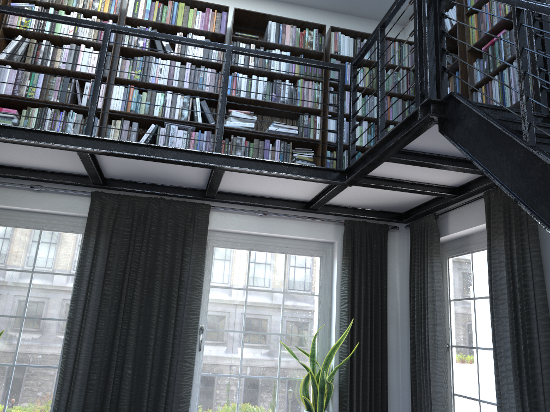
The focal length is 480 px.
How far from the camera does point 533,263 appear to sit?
2691 mm

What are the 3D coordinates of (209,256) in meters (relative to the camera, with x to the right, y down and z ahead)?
(-0.55, 0.43, 4.08)

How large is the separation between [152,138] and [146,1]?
1239 mm

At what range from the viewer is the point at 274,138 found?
4107 mm

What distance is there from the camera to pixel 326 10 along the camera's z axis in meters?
4.77

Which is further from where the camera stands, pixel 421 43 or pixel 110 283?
pixel 110 283

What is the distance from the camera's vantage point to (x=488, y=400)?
3303 mm

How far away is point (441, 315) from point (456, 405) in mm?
682

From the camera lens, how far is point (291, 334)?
4.09m

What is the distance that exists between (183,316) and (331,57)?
2.60m

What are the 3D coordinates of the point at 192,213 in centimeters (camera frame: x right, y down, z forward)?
(-67, 6, 393)

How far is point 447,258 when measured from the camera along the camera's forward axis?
3.93 m

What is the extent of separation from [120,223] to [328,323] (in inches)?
75.8

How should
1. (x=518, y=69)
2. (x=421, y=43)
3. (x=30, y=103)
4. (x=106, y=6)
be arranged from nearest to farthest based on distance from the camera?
(x=518, y=69)
(x=421, y=43)
(x=30, y=103)
(x=106, y=6)

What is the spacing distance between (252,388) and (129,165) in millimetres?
2014

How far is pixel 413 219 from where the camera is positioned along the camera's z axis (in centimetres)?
422

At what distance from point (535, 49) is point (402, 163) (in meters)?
0.92

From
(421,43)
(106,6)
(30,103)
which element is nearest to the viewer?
(421,43)

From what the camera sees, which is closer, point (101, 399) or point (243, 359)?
point (101, 399)

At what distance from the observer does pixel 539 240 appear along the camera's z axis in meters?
2.71

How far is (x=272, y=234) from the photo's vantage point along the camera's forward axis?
4.15 meters

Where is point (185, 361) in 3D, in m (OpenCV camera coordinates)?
(-0.66, 1.15, 3.64)
